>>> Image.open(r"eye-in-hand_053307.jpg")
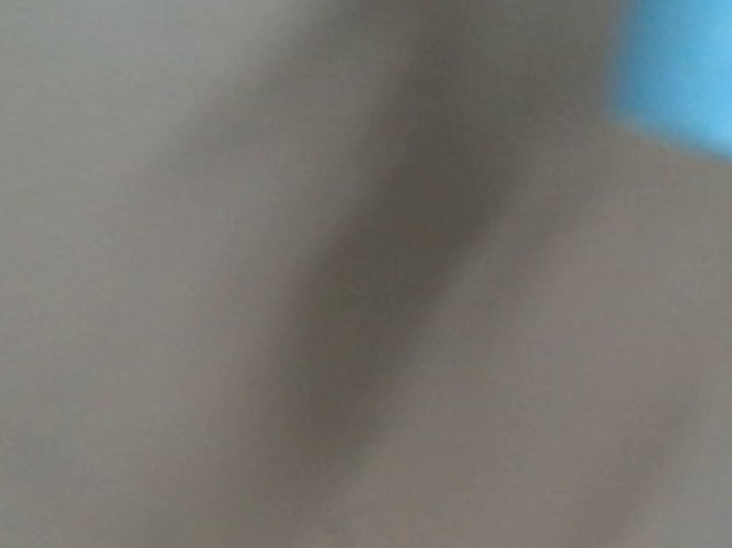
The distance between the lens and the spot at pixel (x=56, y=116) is 552 millimeters.
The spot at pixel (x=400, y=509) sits 610 millimeters from the camera.
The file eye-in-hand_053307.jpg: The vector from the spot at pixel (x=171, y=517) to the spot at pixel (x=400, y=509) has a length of 138 millimeters.
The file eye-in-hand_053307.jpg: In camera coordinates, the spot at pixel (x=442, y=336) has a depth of 627 millimeters.
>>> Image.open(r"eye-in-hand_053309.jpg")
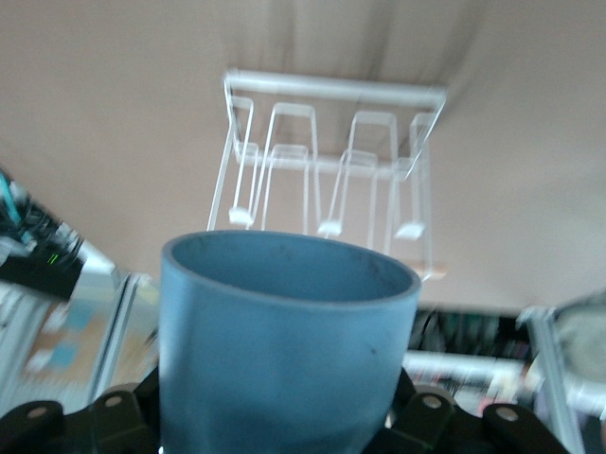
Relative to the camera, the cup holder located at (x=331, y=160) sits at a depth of 490 millimeters.
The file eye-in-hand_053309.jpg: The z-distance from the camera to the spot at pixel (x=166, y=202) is 636 millimeters.
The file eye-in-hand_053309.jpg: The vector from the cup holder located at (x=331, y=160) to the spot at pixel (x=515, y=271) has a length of 529 millimeters.
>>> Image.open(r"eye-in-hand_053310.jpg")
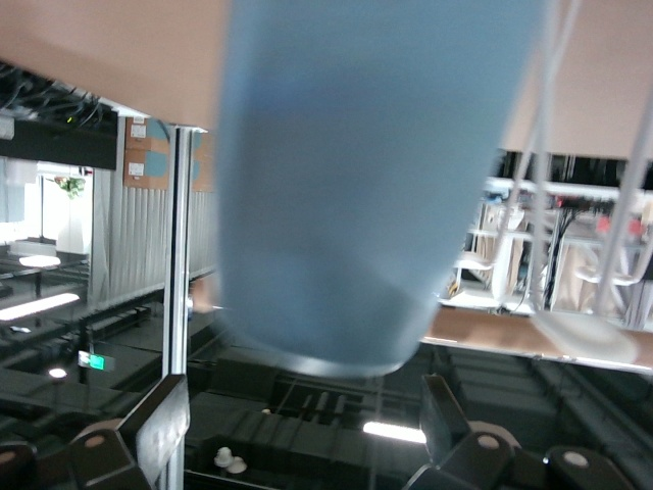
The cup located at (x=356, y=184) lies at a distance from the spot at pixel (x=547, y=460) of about 106 millimeters.
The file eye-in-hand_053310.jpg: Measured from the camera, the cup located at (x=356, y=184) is 155 millimeters away.
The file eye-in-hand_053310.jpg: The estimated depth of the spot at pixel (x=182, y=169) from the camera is 860 millimeters.
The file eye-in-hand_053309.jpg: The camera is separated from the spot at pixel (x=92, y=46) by 361 millimeters.
